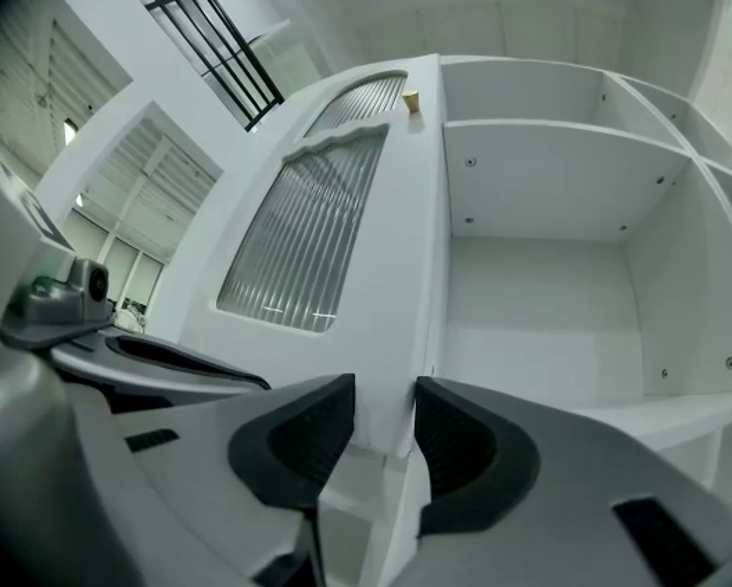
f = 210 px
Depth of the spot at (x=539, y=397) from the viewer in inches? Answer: 9.9
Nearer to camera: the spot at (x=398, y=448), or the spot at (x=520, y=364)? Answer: spot at (x=398, y=448)
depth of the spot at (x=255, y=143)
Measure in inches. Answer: 52.1
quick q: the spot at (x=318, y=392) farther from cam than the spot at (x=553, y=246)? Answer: No
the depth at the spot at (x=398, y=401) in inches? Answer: 4.1
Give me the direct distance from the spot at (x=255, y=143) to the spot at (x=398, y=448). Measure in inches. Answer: 76.6
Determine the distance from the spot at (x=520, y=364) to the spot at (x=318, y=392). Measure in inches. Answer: 13.6
